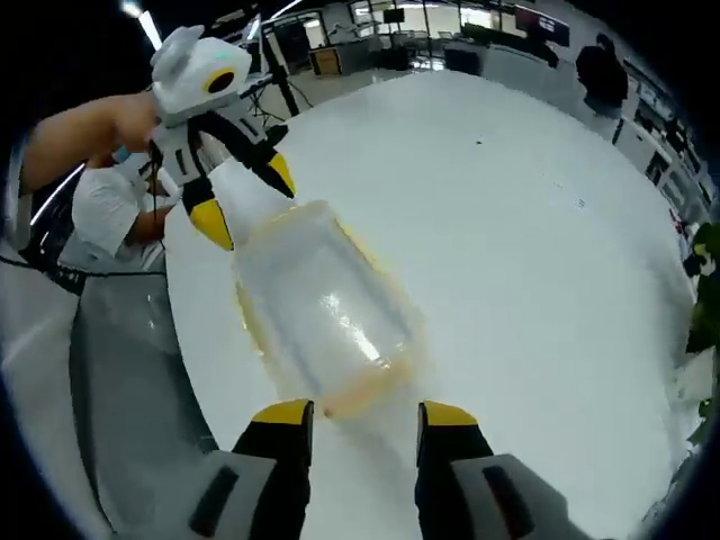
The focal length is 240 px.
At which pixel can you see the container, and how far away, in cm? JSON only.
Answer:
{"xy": [321, 306], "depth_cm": 24.7}

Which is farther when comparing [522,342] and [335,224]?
[335,224]

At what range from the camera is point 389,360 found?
0.21m

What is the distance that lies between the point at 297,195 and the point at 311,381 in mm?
271

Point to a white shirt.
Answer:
[107,208]

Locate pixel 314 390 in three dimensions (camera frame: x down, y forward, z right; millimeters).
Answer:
(100, 208, -44)

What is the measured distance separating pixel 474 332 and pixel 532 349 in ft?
0.22

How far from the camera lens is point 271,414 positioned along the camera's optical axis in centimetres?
8.6

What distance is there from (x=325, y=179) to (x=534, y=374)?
378mm

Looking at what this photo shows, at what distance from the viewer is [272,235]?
0.31m

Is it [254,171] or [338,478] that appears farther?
[254,171]

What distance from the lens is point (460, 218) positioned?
261 mm

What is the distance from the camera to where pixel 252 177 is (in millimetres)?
409

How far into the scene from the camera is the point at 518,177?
27.6cm

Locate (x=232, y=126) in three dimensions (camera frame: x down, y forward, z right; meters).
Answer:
(-0.155, 0.165, -0.124)

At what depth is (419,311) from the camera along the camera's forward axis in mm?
223

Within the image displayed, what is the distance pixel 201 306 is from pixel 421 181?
0.36m

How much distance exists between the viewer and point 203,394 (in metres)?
0.23

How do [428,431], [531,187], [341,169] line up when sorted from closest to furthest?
[428,431] → [531,187] → [341,169]

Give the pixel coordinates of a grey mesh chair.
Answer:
(124,405)
